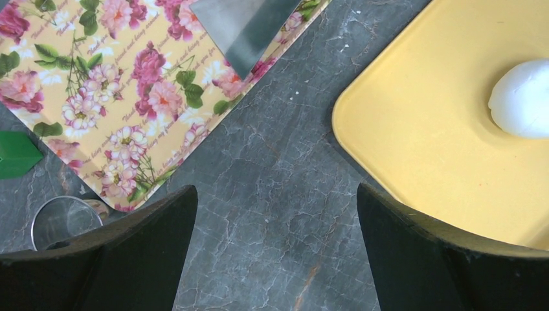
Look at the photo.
### Range to point (273,98)?
The depth is 0.257 meters.

### Distance of point (425,173) from the lens?
0.249 meters, roughly.

### Is a floral board visible? (yes/no)
Yes.

